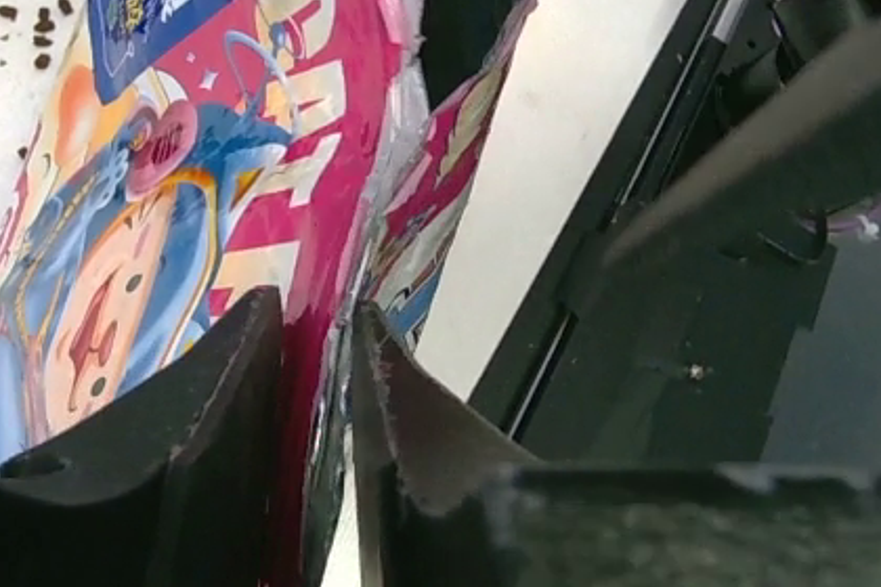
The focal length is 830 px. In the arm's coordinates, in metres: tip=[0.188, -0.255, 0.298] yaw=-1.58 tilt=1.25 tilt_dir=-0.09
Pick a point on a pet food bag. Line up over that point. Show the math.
Pet food bag: at (240, 137)
Going straight down, the gripper lands at: (312, 313)
Error right in the picture ~ -0.011 m
Error up in the picture ~ 0.052 m
Picture right, in the arm's axes = (cos(yaw), sin(yaw)) = (cos(-1.58), sin(-1.58)) = (-0.009, -1.000)
Picture up, in the arm's axes = (-sin(yaw), cos(yaw)) = (1.000, -0.009)
Move = error right * picture right + error up * picture up = -0.011 * (-0.009, -1.000) + 0.052 * (1.000, -0.009) = (0.052, 0.011) m
Goal = tip + move = (0.188, -0.255) + (0.052, 0.011) = (0.240, -0.244) m
Distance to move = sqrt(0.052**2 + 0.011**2) = 0.053 m
Lined up before moving (within 0.02 m)? 0.053 >= 0.02, so no
